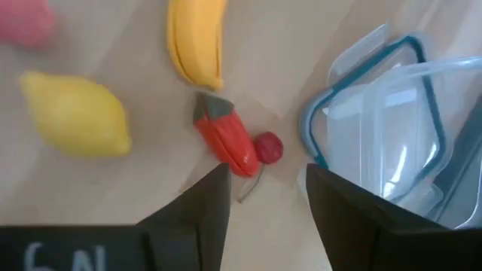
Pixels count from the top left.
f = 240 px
Camera's view: is leftward or rightward the way to push the pink ball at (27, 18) so it ends up touching the red pepper at (218, 123)?
(A) leftward
(B) rightward
(B) rightward

A tray lid slides in from the camera's right side. Which is hidden first: the pink ball or the red pepper at (218, 123)?
(A) the pink ball
(B) the red pepper
(B) the red pepper

